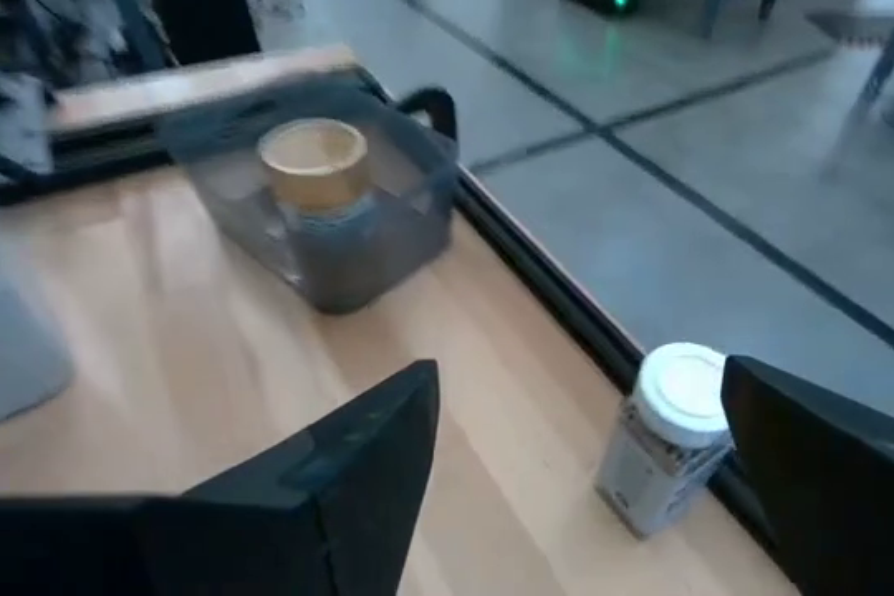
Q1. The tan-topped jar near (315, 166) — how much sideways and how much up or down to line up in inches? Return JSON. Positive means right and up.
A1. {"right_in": -5.3, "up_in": 0.7}

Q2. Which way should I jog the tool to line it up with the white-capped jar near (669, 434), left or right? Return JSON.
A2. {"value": "right"}

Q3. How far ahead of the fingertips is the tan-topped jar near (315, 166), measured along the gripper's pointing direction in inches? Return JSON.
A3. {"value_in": 8.9}

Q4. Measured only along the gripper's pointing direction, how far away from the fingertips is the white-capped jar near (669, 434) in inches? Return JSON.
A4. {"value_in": 3.6}

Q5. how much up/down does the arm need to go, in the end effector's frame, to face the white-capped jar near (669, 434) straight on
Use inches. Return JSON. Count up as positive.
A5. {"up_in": -2.9}

